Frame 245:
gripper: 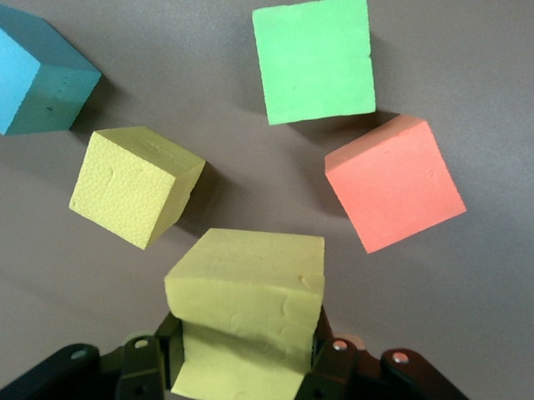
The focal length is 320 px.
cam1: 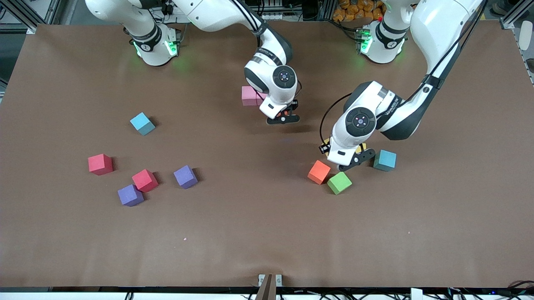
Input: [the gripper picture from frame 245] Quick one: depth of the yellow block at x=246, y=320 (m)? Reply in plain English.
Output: The yellow block at x=246, y=320 appears at a camera distance of 0.126 m.
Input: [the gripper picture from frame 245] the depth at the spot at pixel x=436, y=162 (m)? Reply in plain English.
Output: The scene depth at the spot at pixel x=436, y=162 is 0.179 m.
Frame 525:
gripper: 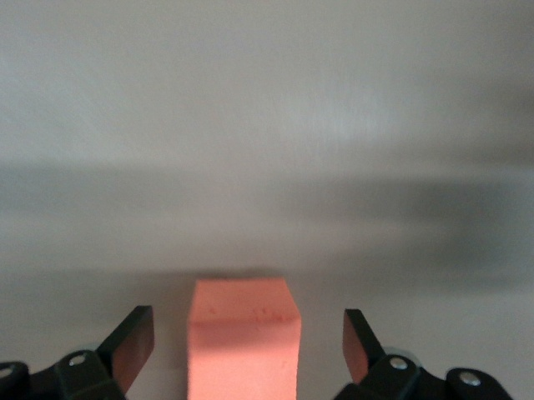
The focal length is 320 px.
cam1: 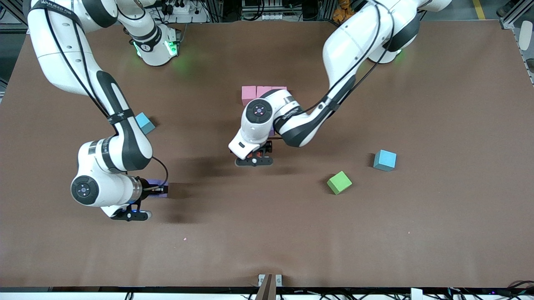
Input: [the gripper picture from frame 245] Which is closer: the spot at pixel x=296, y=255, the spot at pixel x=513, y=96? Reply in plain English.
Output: Of the two, the spot at pixel x=296, y=255 and the spot at pixel x=513, y=96, the one nearest the camera is the spot at pixel x=296, y=255.
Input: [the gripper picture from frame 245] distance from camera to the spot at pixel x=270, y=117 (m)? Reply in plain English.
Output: The spot at pixel x=270, y=117 is at a depth of 0.184 m.
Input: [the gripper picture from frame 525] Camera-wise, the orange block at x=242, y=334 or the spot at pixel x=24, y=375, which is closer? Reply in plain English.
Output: In the comparison between the orange block at x=242, y=334 and the spot at pixel x=24, y=375, the closer to the camera is the spot at pixel x=24, y=375.
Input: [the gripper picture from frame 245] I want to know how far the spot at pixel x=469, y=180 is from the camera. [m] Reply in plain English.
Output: The z-distance from the camera to the spot at pixel x=469, y=180 is 0.235 m.
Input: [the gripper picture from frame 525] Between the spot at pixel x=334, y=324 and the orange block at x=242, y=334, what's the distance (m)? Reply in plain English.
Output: The distance separating the spot at pixel x=334, y=324 and the orange block at x=242, y=334 is roughly 0.105 m.
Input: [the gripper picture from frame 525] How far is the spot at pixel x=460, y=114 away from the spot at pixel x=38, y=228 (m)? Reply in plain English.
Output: The direct distance between the spot at pixel x=460, y=114 and the spot at pixel x=38, y=228 works out to 0.297 m.
